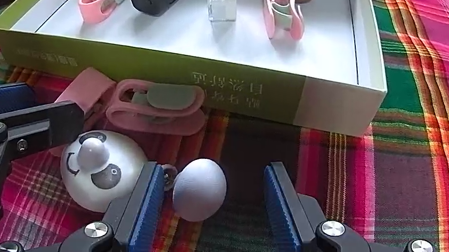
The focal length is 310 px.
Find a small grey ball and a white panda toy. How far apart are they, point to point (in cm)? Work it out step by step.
Small grey ball: pixel (199, 189), depth ~ 11.0 cm
White panda toy: pixel (100, 171), depth ~ 11.9 cm
Offset across the image ~ 4.1 cm
Depth offset = 11.9 - 11.0 = 0.9 cm
Total distance = sqrt(offset across the image**2 + depth offset**2) = sqrt(4.1**2 + 0.9**2) = 4.2 cm
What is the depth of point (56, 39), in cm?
15.4
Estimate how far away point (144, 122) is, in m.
0.148
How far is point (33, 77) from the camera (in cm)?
18.6
